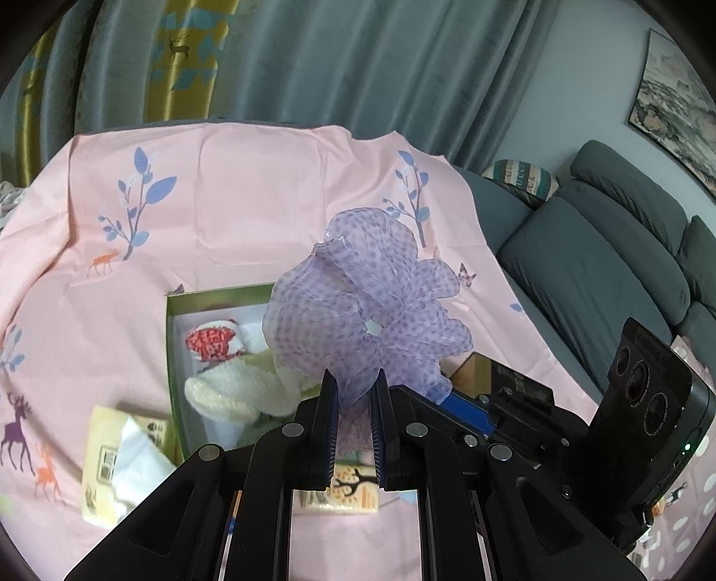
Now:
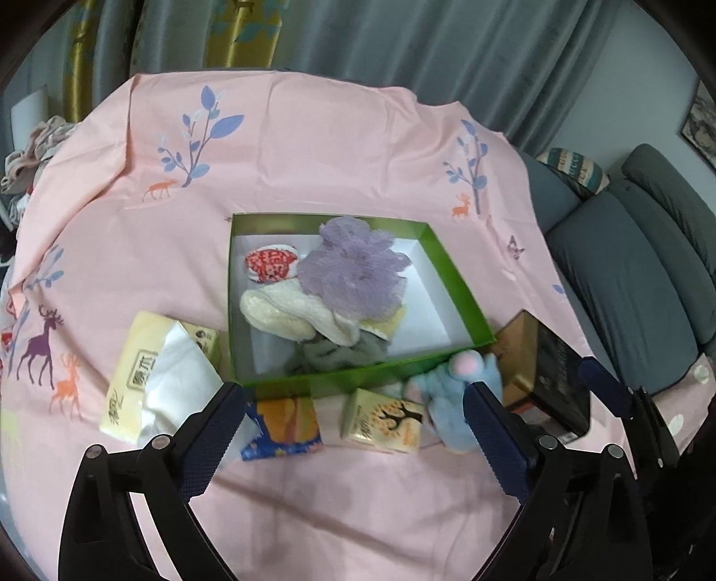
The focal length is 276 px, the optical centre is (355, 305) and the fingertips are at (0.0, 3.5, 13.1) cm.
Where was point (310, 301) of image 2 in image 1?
[252, 379]
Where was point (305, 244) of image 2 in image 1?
[244, 315]
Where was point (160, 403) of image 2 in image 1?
[127, 495]
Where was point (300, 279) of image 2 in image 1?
[241, 356]
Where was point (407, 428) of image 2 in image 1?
[364, 492]
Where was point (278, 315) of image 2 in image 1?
[221, 400]
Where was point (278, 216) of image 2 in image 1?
[211, 292]
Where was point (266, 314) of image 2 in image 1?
[210, 399]
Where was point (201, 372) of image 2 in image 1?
[157, 466]
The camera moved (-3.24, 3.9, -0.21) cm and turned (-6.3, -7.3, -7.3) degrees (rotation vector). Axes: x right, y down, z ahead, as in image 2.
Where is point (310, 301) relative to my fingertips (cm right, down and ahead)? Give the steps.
Same point in image 1: (252, 379)
Lens distortion: too large to triangulate
Depth by eye: about 26.2 cm
Right of the camera = (x - centre x) * depth / focal length = (310 - 355) * 26.2 / 276 = -4.3 cm
Down from the camera = (y - centre y) * depth / focal length = (301 - 305) * 26.2 / 276 = -0.4 cm
From the fingertips = (right, down, depth) - fingertips = (-4.3, -0.4, 26.2) - (0.0, 3.5, 13.1) = (-4.3, -3.9, 13.1) cm
Between the fingers? no
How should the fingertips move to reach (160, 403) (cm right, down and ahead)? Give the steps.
Same point in image 1: (127, 495)
Lens distortion: too large to triangulate
Depth by eye: about 16.4 cm
Right of the camera: about -15.0 cm
Down from the camera: about 7.6 cm
From the fingertips = (right, down, depth) - fingertips = (-15.0, 7.6, 16.4) - (0.0, 3.5, 13.1) = (-15.0, 4.1, 3.3) cm
Between the fingers? no
